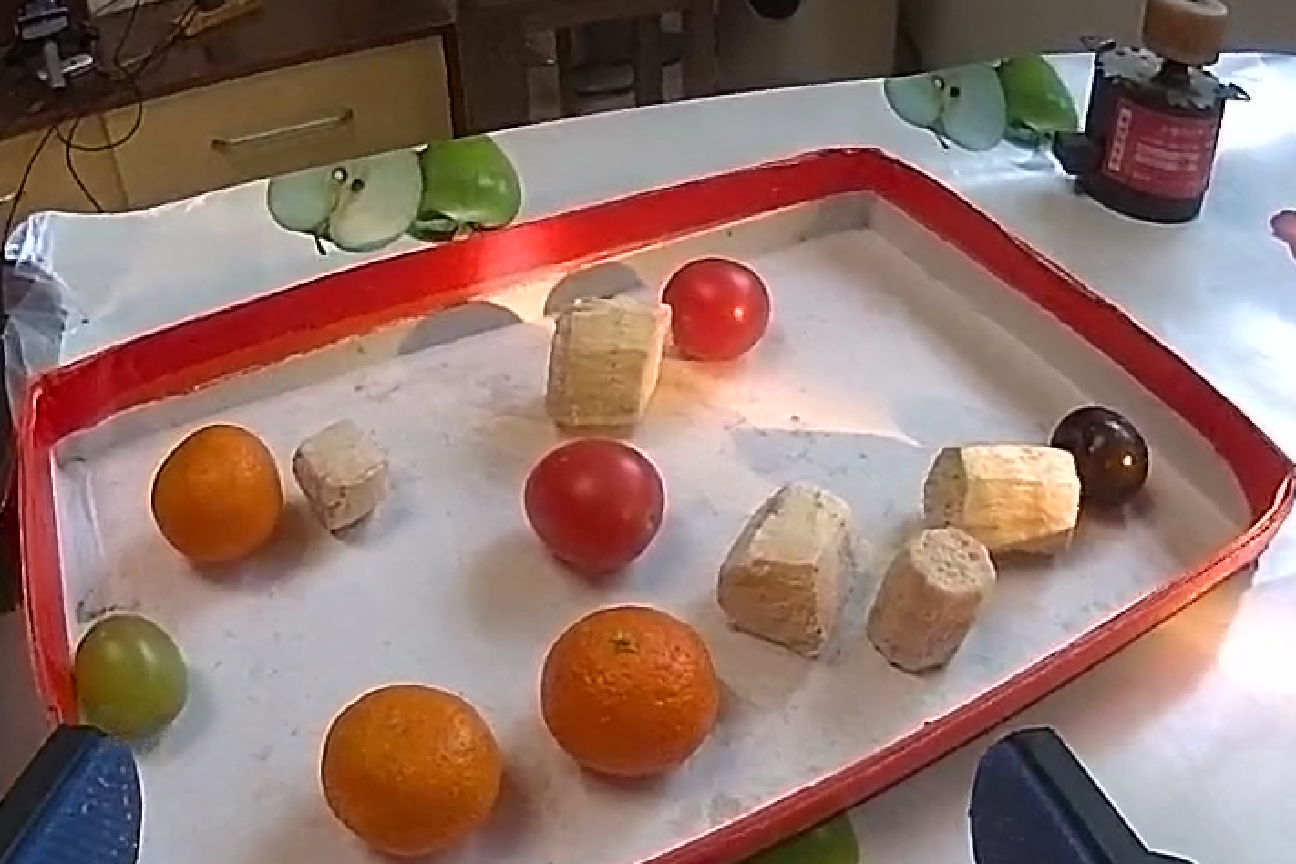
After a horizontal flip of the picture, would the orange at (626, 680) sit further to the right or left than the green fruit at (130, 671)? Left.
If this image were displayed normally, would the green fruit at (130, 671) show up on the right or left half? Left.
